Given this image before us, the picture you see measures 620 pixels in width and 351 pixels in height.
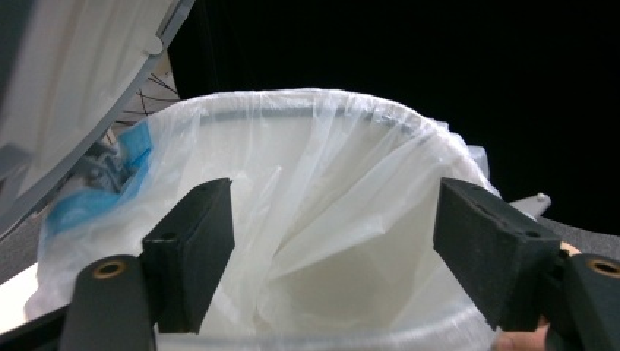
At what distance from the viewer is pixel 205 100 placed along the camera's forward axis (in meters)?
0.239

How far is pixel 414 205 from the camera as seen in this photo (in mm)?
223

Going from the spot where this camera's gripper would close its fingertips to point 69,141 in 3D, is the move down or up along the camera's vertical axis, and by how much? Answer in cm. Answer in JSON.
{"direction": "up", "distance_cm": 2.3}

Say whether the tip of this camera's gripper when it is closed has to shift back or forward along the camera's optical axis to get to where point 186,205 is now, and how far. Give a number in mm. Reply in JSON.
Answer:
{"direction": "back", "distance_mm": 30}

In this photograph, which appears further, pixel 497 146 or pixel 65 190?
pixel 497 146

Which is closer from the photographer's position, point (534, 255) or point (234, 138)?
point (534, 255)

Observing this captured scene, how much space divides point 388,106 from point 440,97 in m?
0.869

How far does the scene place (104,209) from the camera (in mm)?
153

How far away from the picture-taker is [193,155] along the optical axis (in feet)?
0.756

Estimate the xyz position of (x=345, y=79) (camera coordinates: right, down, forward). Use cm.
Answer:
(12.2, -33.1, 109.4)

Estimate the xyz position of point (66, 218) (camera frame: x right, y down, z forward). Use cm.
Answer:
(-11.0, 1.9, 14.2)

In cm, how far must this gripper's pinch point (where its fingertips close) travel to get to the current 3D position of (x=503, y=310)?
5.9

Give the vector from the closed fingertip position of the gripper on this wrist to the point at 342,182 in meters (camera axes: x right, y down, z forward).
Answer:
(0.018, -0.002, 0.155)

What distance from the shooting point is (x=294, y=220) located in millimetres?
286

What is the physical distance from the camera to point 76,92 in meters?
0.133

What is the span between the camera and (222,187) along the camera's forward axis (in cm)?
9.3

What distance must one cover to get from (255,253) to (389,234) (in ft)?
0.403

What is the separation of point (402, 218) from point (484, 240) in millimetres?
158

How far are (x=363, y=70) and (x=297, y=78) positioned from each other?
0.870 ft

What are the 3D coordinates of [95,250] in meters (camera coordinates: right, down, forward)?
(-0.094, 0.033, 0.138)

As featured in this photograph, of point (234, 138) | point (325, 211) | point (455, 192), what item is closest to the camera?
point (455, 192)

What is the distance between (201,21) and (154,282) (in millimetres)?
1499

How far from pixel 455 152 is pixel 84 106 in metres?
0.200

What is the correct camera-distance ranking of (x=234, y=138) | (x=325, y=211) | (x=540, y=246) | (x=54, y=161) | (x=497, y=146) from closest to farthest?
1. (x=540, y=246)
2. (x=54, y=161)
3. (x=234, y=138)
4. (x=325, y=211)
5. (x=497, y=146)

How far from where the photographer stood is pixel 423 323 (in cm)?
11.3

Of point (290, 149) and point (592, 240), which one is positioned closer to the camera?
point (290, 149)

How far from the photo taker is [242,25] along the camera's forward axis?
1173 mm
